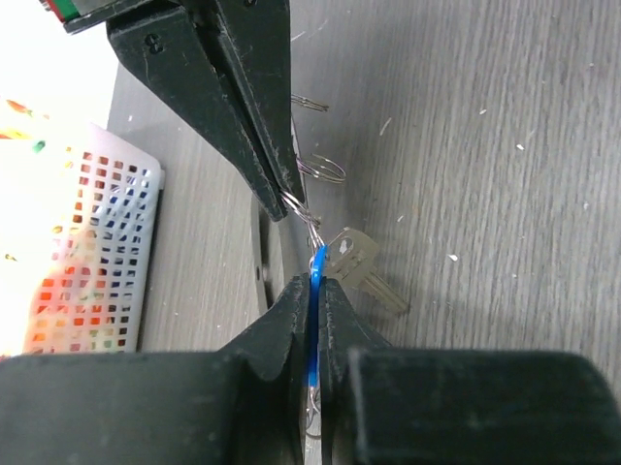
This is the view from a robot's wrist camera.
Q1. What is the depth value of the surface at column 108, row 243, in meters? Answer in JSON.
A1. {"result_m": 0.363}

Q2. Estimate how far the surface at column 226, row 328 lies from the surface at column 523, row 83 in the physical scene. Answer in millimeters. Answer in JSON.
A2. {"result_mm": 229}

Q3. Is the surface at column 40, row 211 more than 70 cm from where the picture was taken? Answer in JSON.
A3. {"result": false}

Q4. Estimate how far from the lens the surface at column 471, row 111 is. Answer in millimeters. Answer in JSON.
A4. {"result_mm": 173}

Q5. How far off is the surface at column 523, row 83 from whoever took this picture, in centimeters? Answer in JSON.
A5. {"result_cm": 15.8}

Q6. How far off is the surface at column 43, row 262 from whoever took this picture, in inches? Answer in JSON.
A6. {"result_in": 12.6}

